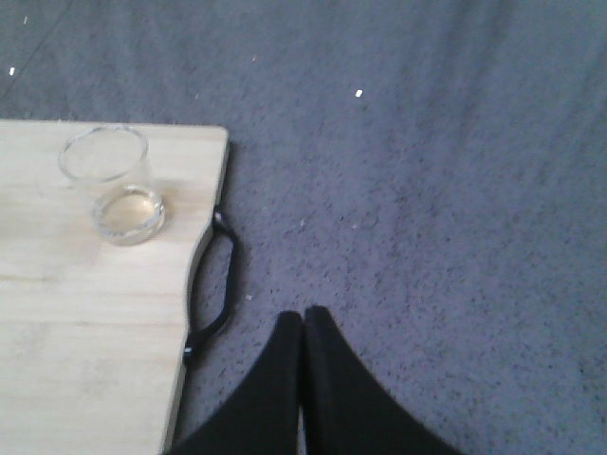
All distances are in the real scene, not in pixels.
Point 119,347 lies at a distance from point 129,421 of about 4.2 cm.
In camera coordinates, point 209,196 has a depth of 33.4 cm.
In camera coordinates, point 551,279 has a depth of 31.7 cm.
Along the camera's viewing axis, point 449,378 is 27.0 cm out.
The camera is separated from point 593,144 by 41.0 cm.
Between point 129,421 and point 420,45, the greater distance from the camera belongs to point 420,45.
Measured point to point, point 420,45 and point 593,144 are 20.3 cm apart.
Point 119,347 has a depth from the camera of 25.8 cm.
